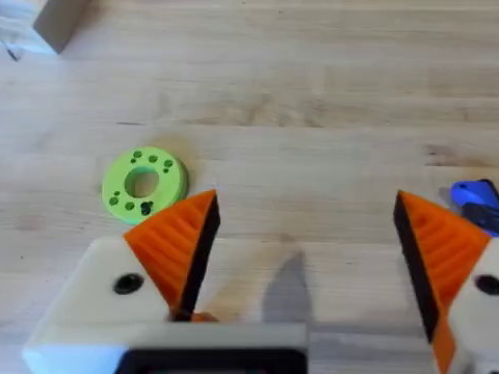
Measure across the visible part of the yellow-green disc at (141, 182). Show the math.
Physical size: about 9.0 cm
Edge pixels: (104, 203), (178, 162)
Size in pixels = sqrt((178 - 104)^2 + (203 - 162)^2) = 85 px
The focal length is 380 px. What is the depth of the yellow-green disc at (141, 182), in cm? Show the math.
Distance from the camera = focal length * physical size / size in pixels = 380 * 9.0 / 85 = 40.2 cm
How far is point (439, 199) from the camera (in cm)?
42.0
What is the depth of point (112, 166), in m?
0.42
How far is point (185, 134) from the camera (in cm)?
45.8
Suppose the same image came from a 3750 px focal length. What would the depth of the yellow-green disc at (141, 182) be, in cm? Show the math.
Distance from the camera = focal length * physical size / size in pixels = 3750 * 9.0 / 85 = 397.1 cm
